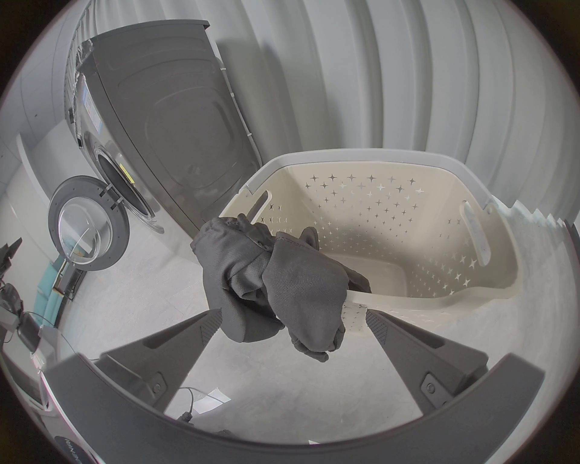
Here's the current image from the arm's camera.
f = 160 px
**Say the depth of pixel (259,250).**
157 mm.

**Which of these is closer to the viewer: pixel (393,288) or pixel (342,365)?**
Pixel (342,365).

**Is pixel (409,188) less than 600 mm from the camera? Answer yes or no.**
Yes.

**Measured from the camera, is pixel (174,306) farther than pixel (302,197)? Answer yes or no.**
Yes.

